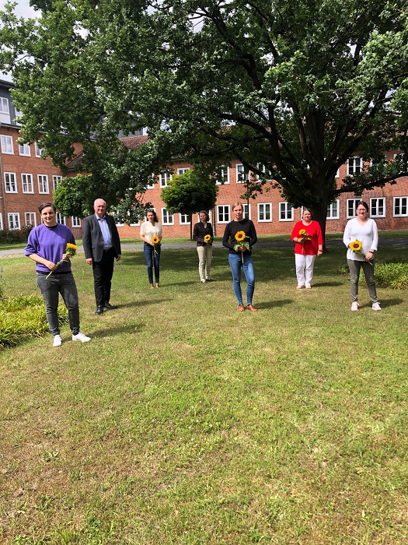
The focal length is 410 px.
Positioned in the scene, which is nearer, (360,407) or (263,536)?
(263,536)

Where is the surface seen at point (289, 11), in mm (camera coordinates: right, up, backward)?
(2731, 8329, -13016)

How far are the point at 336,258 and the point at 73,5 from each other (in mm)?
15692

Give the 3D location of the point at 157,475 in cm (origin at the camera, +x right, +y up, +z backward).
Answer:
(-35, -152, -306)

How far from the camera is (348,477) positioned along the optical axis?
2924 millimetres

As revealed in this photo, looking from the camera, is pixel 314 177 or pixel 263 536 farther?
pixel 314 177

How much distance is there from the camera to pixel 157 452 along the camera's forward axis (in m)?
3.34

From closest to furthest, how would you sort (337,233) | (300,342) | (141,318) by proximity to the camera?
(300,342)
(141,318)
(337,233)

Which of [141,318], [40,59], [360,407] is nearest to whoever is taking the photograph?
[360,407]

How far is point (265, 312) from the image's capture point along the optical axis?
7.96 meters

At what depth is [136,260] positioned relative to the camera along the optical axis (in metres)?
20.5

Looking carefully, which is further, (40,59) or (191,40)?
(40,59)

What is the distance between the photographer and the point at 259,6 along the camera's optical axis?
13.3 m

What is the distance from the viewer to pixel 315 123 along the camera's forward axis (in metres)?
19.3

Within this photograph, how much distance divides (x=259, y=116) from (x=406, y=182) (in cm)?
2646

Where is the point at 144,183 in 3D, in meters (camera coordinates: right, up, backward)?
(-2.25, 3.35, -15.33)

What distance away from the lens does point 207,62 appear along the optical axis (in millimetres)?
12328

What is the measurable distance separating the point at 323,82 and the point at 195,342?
8338mm

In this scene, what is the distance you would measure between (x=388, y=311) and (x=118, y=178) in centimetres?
1020

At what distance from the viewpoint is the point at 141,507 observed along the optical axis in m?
2.72

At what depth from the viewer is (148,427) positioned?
373 centimetres

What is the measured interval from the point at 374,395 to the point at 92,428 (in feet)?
9.20

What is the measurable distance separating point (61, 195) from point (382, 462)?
3892 cm
